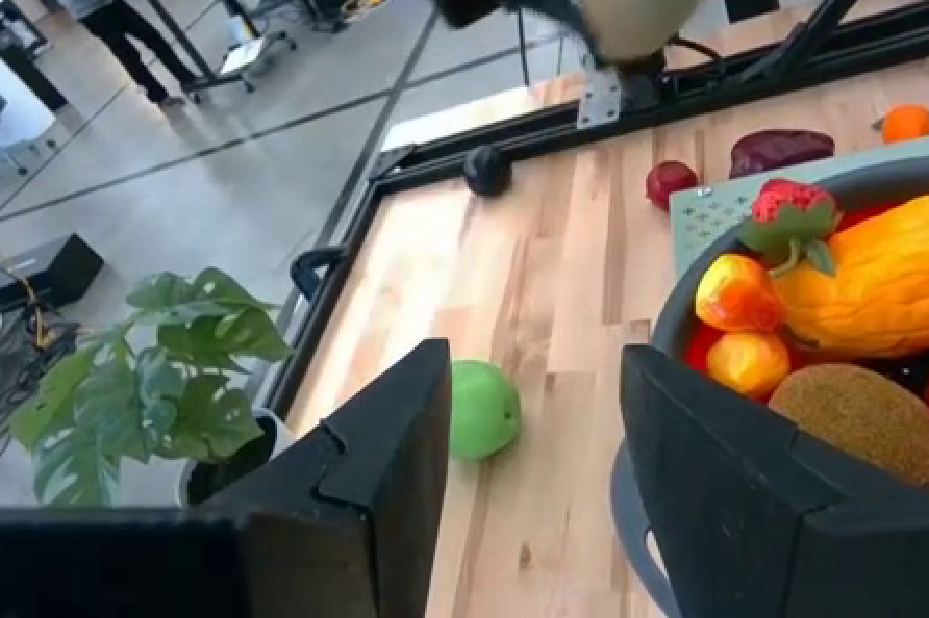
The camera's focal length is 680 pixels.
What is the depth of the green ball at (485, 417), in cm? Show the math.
Actual size ~ 6.9 cm
Endpoints: (485, 363), (485, 456)
Apparent size = 456 - 363 = 93 px
Depth = focal length * actual size / apparent size = 680 * 6.9 / 93 = 50.5 cm
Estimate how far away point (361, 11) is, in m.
4.590
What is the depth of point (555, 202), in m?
0.735
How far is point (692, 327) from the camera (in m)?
0.275
